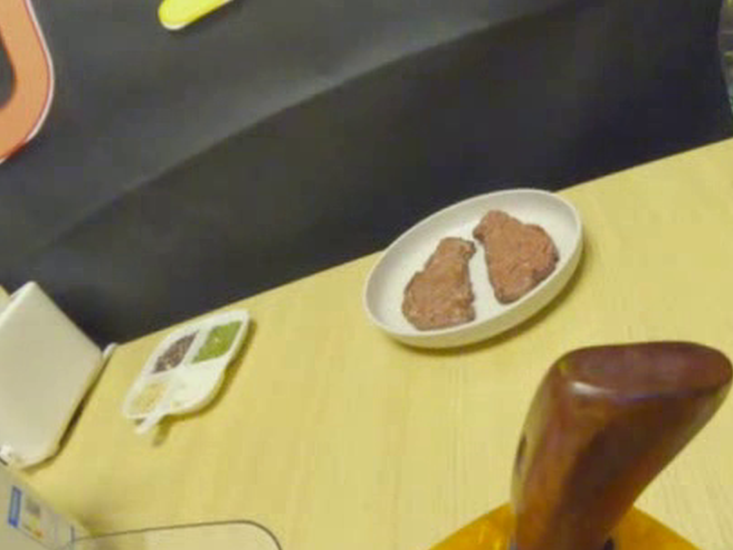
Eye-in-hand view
How far would I have to move to get from the wooden spoon at (596, 469) to the spot at pixel (129, 456) in a straight line?
A) 0.594m B) 0.278m C) 0.130m
A
Range to the wooden spoon at (596, 469)?
A) 0.009m B) 0.038m C) 0.078m D) 0.019m
C
Please give distance of the spot at pixel (504, 547) from the spot at pixel (665, 67).
A) 0.304m B) 0.662m
B
Please tell me the depth of the spot at pixel (140, 545) as seen from the camera.
A) 0.099m B) 0.206m C) 0.431m
C
Let me check the distance from the spot at pixel (495, 462) to the spot at pixel (618, 9).
A) 2.409m B) 4.977m C) 1.166m D) 0.565m
D
what is distance between the spot at pixel (675, 71) and the spot at pixel (140, 545)
A) 0.441m B) 0.796m
B
